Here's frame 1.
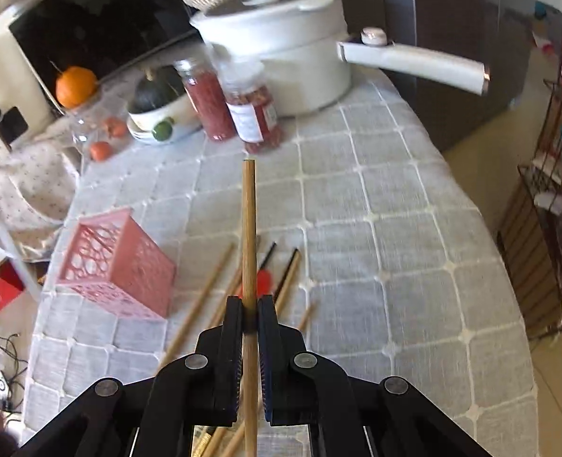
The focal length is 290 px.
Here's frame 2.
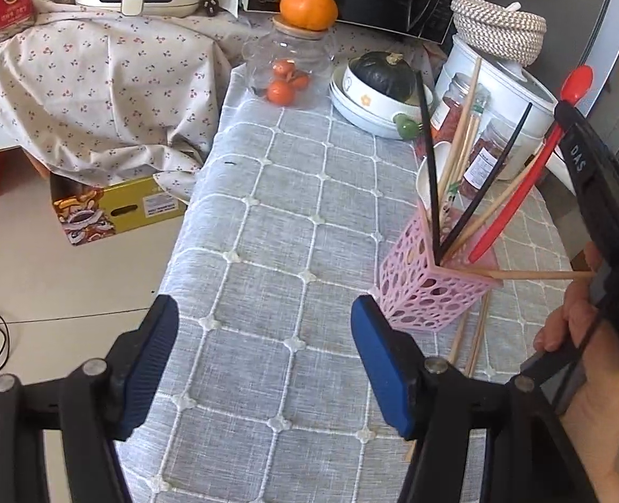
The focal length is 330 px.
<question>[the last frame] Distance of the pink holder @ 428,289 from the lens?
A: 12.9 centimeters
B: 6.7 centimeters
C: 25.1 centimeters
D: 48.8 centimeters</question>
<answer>C</answer>
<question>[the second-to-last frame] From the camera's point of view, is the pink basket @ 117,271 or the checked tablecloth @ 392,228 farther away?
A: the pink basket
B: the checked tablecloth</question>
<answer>B</answer>
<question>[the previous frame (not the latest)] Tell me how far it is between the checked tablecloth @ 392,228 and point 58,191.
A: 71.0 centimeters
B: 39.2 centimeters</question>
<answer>A</answer>
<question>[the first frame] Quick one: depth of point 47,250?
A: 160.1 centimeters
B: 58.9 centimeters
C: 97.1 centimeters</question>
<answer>B</answer>
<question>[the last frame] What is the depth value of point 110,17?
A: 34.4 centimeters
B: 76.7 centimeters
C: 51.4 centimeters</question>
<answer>A</answer>
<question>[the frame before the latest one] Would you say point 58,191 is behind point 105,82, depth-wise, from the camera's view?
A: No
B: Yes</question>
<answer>B</answer>
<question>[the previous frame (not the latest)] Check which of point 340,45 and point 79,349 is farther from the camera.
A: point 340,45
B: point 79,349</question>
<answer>A</answer>
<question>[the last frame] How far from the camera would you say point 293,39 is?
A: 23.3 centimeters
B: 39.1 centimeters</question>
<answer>B</answer>
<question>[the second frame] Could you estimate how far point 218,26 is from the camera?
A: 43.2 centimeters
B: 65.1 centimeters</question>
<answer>A</answer>
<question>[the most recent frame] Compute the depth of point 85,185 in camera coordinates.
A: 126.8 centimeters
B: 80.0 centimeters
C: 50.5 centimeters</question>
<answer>C</answer>
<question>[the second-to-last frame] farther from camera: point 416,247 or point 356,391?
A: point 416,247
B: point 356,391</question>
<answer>A</answer>
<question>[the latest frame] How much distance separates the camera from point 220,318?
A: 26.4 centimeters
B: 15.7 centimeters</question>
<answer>A</answer>
